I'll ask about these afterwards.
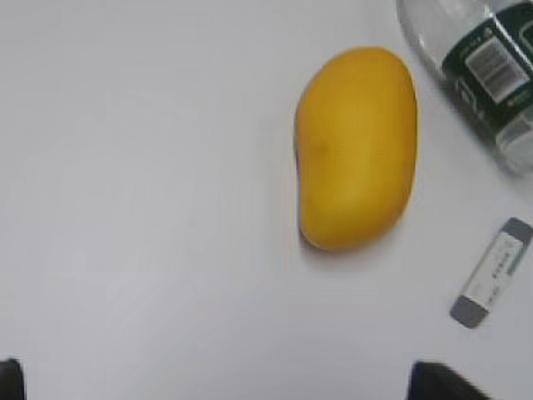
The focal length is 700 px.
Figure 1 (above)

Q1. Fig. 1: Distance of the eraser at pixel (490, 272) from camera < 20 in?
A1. yes

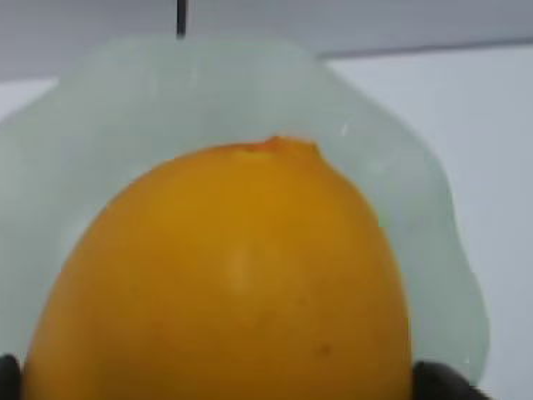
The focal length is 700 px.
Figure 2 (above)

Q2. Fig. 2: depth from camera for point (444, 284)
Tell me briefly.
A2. The camera depth at point (444, 284) is 10.9 in.

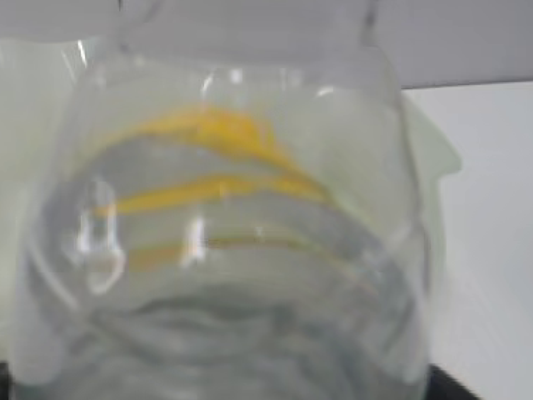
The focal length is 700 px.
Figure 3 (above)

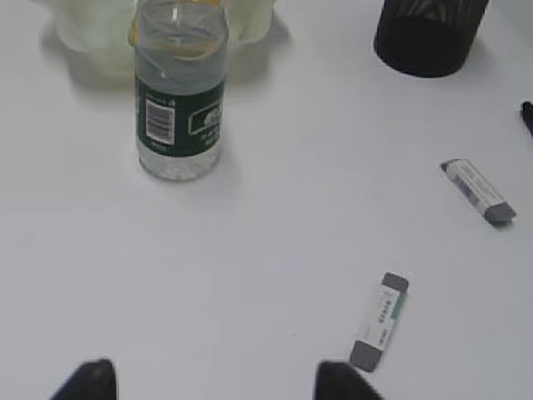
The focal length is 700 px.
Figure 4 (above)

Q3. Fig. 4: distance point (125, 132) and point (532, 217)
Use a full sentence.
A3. A string stretched from point (125, 132) to point (532, 217) would measure 11.3 in.

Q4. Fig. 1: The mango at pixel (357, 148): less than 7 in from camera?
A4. no

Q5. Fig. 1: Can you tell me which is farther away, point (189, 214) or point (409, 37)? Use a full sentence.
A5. Out of point (189, 214) and point (409, 37), the one further from the camera is point (409, 37).

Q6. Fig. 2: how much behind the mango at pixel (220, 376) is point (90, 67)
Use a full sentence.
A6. Point (90, 67) is farther from the camera than the mango at pixel (220, 376) by 9.1 in.

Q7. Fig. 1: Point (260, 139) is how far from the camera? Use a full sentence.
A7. The distance between the camera and point (260, 139) comes out to 16.3 in.

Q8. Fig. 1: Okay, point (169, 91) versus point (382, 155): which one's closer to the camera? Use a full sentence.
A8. Looking at point (169, 91) and point (382, 155), what sits nearer the lens is point (382, 155).

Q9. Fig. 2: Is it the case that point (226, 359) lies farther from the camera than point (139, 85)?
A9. no

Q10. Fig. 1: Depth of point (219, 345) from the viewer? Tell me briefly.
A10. The camera depth at point (219, 345) is 14.4 in.

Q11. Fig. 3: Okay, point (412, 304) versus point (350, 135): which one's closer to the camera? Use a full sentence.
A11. Between point (412, 304) and point (350, 135), the one closer to the camera is point (412, 304).

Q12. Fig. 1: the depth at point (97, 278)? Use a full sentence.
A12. Seen from the camera, point (97, 278) lies at a depth of 14.7 in.

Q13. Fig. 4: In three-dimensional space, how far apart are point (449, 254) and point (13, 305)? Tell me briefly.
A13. Between point (449, 254) and point (13, 305), the distance is 10.8 in.

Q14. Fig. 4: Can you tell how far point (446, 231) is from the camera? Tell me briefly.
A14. The z-distance from the camera to point (446, 231) is 18.6 in.

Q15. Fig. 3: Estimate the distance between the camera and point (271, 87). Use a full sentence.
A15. The distance between the camera and point (271, 87) comes out to 15.0 in.

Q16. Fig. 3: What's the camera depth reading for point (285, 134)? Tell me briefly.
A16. Point (285, 134) sits 13.7 in from the camera.

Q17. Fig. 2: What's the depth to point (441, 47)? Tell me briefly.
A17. The camera sees point (441, 47) at a depth of 14.5 in.

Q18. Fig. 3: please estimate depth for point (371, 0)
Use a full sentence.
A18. The estimated depth of point (371, 0) from the camera is 15.7 in.

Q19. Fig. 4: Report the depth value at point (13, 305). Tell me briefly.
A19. Point (13, 305) sits 15.6 in from the camera.

